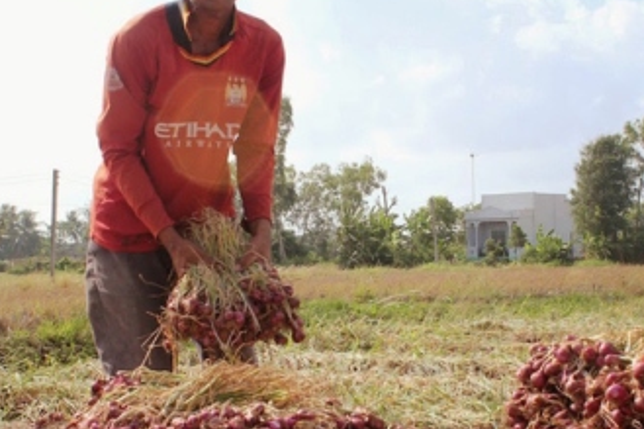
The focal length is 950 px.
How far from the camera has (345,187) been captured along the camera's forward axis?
62624 mm

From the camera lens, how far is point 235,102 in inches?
153

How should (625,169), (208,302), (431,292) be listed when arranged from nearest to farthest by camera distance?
(208,302)
(431,292)
(625,169)

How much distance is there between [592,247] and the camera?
131 ft

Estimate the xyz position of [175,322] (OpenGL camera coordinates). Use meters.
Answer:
(-0.54, -0.40, -3.52)

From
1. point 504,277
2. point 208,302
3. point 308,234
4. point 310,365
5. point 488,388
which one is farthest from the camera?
point 308,234

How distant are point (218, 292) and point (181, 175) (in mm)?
605

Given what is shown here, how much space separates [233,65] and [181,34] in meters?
0.25

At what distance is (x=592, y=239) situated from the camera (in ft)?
133

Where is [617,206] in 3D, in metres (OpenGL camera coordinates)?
(13.09, 0.36, -41.45)

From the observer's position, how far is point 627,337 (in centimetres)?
261

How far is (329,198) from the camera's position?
212 feet

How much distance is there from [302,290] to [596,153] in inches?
1098

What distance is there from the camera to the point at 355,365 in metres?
7.99

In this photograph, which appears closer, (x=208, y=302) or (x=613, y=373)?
(x=613, y=373)

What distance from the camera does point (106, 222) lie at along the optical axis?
3844mm

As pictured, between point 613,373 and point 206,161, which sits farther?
point 206,161

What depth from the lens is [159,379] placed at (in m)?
3.14

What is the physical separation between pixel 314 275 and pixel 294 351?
53.7ft

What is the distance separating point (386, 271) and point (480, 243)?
36.8 meters

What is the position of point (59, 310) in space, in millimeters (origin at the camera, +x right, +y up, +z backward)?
(-3429, -1264, -12519)

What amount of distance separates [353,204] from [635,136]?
20.9 m

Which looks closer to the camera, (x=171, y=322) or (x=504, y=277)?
(x=171, y=322)
